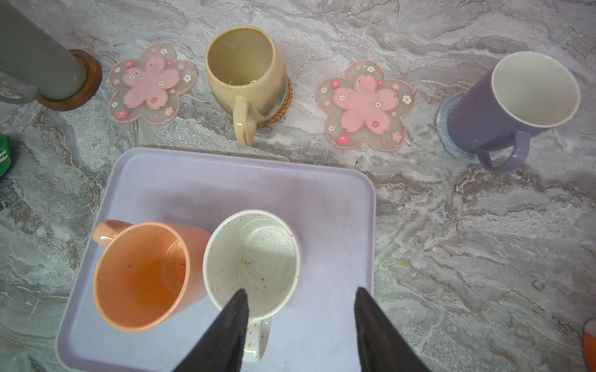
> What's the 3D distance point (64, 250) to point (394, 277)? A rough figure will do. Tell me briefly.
approx 46 cm
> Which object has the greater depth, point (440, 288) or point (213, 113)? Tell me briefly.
Point (213, 113), by depth.
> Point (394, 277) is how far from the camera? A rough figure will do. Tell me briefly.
It's 27 cm away.
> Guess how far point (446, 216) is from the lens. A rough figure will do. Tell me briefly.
About 28 cm from the camera.
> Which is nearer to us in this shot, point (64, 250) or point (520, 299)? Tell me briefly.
It's point (520, 299).
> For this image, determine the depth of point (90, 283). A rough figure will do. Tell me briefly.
It's roughly 28 cm from the lens.
